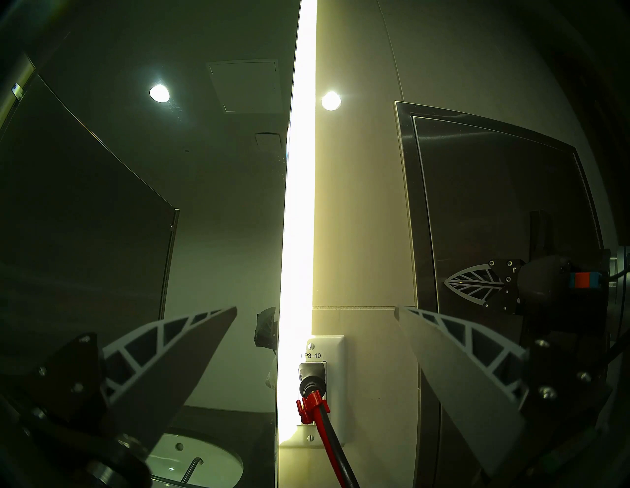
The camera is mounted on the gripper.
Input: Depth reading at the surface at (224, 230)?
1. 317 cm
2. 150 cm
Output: 2
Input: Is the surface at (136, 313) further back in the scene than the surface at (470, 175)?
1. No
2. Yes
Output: 2
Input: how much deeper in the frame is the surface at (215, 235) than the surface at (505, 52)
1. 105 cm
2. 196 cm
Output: 1
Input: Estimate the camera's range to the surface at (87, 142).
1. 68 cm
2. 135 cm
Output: 1
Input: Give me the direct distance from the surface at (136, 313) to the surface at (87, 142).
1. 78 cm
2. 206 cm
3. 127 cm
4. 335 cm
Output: 1
